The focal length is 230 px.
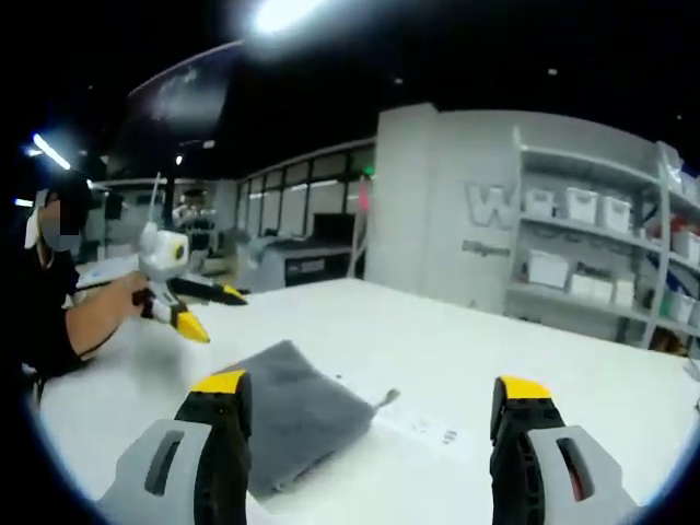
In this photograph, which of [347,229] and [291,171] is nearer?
[347,229]

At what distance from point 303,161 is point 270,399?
4.88 metres

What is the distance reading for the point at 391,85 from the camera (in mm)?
2003

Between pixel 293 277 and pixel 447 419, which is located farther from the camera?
pixel 293 277

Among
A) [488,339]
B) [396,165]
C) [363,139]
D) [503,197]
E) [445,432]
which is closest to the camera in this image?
[445,432]

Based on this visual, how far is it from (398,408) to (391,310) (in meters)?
0.44

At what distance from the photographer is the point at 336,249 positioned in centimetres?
260.4

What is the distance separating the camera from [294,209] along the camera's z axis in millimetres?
4486

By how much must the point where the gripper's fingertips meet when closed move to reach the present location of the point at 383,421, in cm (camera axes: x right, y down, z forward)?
(1.4, 14.2, 13.5)

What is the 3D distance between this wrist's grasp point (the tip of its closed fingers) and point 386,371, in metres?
0.29

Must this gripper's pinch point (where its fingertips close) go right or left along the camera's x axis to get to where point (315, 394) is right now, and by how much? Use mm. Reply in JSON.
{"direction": "left", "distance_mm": 68}

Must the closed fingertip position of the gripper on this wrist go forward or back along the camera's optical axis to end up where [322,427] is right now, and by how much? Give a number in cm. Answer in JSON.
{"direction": "forward", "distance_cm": 6.4}

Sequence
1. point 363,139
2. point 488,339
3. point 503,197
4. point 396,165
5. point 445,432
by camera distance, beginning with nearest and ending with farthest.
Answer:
point 445,432 < point 488,339 < point 503,197 < point 396,165 < point 363,139

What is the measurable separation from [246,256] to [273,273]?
1.640 ft

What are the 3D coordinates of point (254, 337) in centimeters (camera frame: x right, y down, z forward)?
(-23.7, 13.9, 44.8)

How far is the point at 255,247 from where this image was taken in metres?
2.23

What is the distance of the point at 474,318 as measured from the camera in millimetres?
670

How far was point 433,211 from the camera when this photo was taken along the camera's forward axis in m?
2.43

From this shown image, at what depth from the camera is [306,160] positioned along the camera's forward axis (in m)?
4.23

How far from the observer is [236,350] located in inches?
15.16

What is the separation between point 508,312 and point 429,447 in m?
2.28

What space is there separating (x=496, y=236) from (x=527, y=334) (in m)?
1.85

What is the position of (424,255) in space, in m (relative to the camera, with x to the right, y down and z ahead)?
(0.682, -0.198, 2.534)

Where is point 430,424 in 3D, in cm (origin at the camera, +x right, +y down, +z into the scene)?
(8.9, 20.4, 25.5)

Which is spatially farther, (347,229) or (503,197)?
(347,229)

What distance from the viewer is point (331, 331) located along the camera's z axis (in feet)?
1.73

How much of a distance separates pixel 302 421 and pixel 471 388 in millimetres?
285
